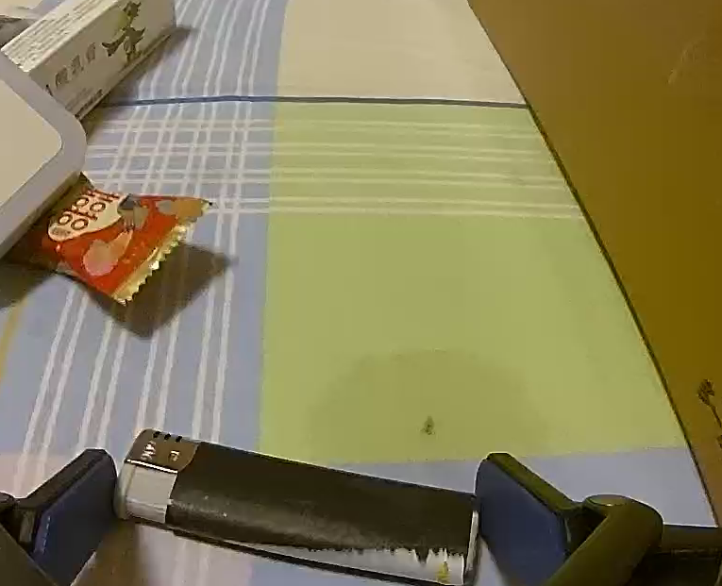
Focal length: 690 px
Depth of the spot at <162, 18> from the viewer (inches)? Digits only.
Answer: 12.2
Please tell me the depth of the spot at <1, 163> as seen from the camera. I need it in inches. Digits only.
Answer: 7.6
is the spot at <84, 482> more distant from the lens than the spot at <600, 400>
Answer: No
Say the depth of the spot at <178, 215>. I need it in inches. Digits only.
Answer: 7.9
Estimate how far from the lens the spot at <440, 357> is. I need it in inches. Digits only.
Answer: 7.8
